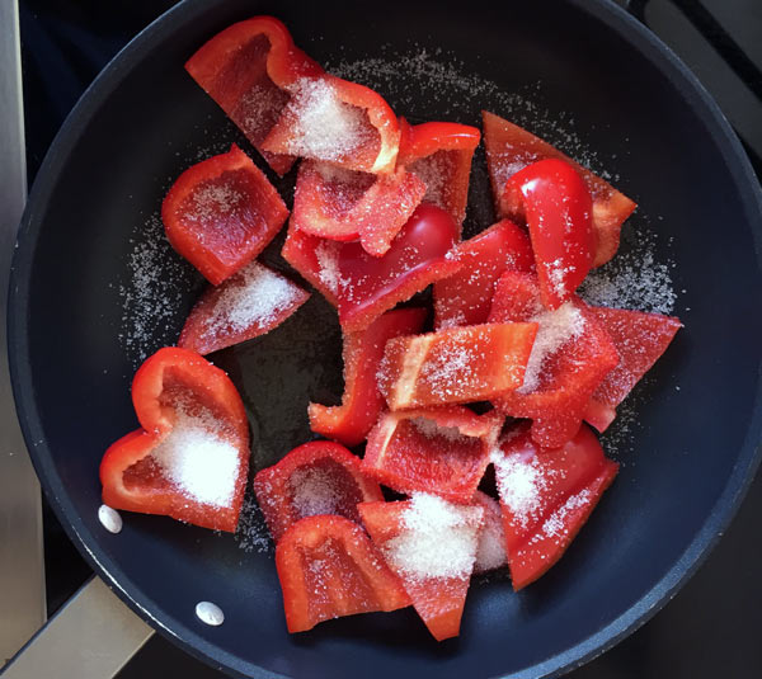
Query: What depth does the camera see the red bell pepper piece at (182,444) at?
Result: Roughly 460mm
Query: Work out how far pixel (603,562) is from the red bell pepper piece at (182,444).
Result: Roughly 155mm
Query: depth of pixel (603,562)
Result: Roughly 473mm
Query: How much distance separates the camera from pixel (367,310)?
Result: Roughly 444mm
